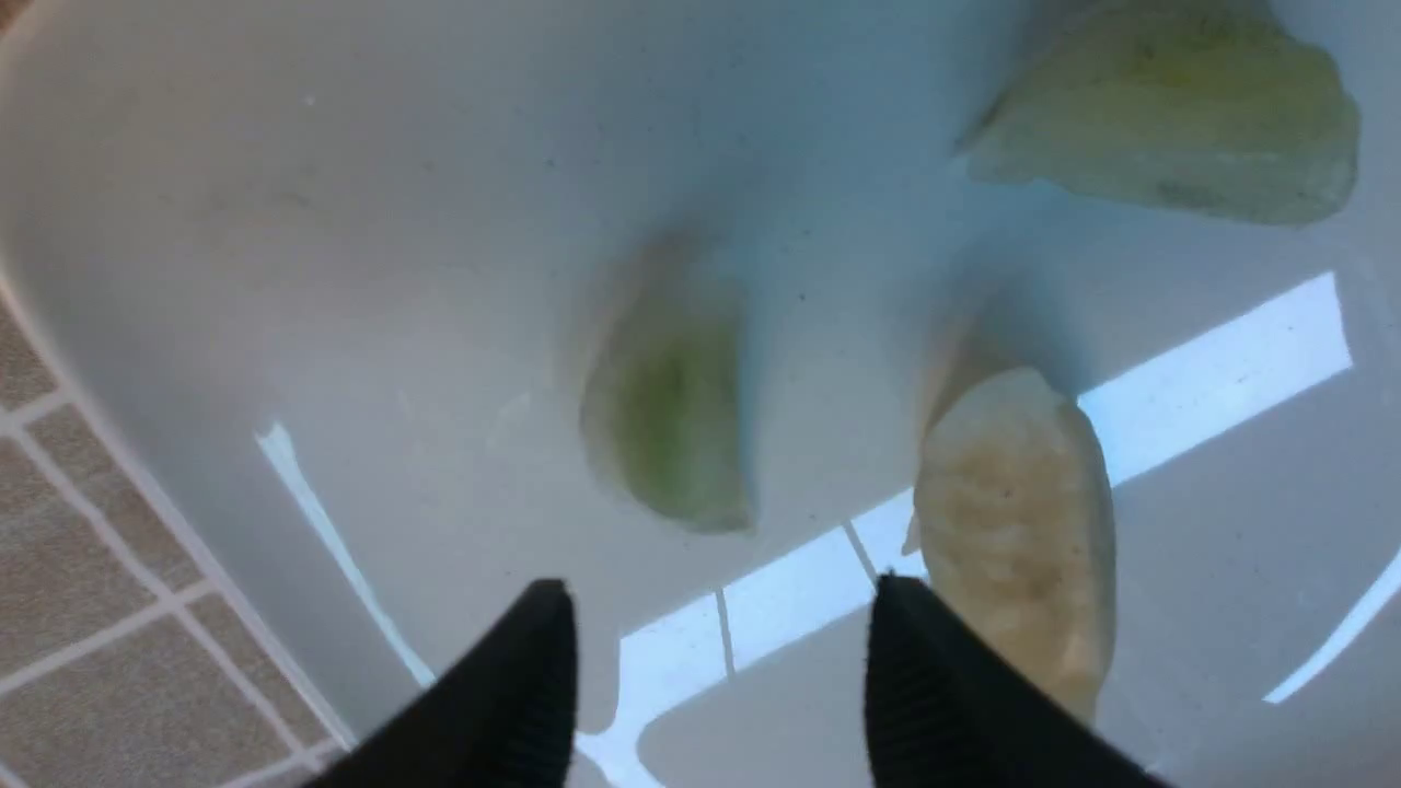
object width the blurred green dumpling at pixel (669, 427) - 1 in.
